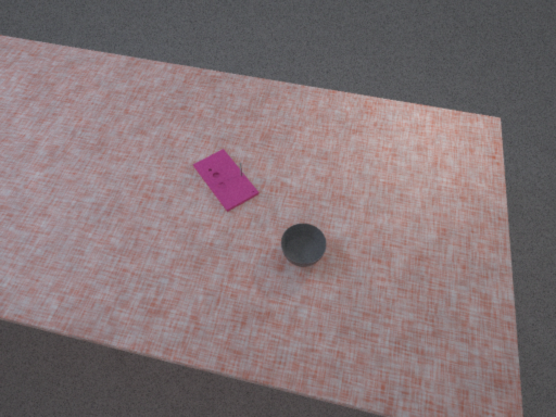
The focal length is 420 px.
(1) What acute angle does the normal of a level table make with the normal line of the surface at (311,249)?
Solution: 0 deg.
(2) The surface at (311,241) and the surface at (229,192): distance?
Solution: 0.29m.
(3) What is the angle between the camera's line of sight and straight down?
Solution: 33 deg.
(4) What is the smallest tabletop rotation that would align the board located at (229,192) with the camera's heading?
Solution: 36 deg.
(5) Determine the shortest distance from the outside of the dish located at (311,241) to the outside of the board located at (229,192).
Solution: 0.17m.
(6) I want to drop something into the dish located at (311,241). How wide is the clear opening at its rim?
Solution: 0.12m.
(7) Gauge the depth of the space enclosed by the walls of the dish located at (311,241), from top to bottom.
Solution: 0.05m.
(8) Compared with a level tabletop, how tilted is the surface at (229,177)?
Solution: 1 deg.
